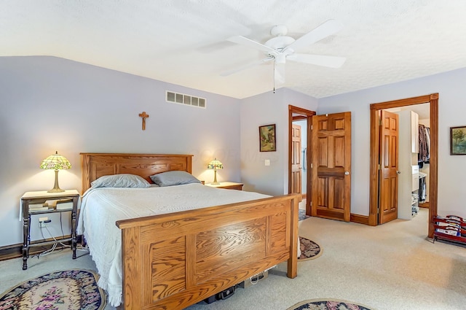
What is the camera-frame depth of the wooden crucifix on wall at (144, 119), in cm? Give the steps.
Opposite edges: (141, 112), (145, 129)
Actual span across the line of sight: about 29.1 cm
Span in pixels = sqrt((145 - 141)^2 + (129 - 112)^2) = 17 px
Focal length: about 230 px
Distance = focal length * actual span / span in pixels = 230 * 29.1 / 17 = 393.7 cm
